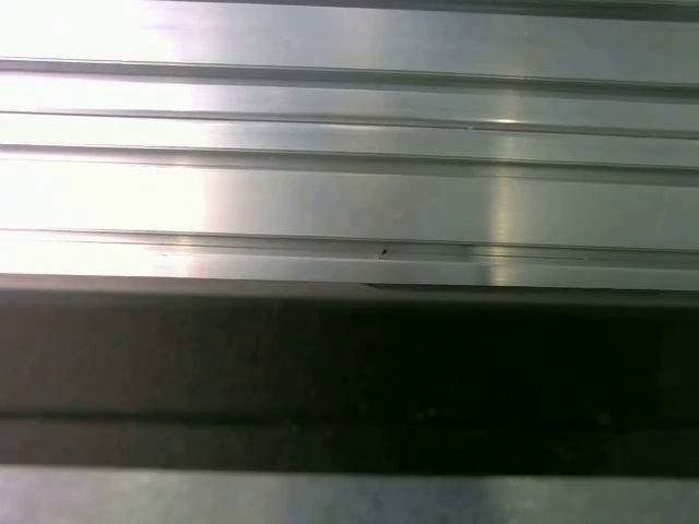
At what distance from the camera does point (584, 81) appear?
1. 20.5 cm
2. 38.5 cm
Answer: 1
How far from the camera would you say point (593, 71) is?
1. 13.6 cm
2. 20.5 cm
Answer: 2
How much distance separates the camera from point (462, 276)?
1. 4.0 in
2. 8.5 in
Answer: 2
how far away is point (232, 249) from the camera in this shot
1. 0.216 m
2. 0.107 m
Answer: 1
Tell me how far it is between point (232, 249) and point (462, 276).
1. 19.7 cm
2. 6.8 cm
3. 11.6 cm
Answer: 3
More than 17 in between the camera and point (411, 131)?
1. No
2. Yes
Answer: 1
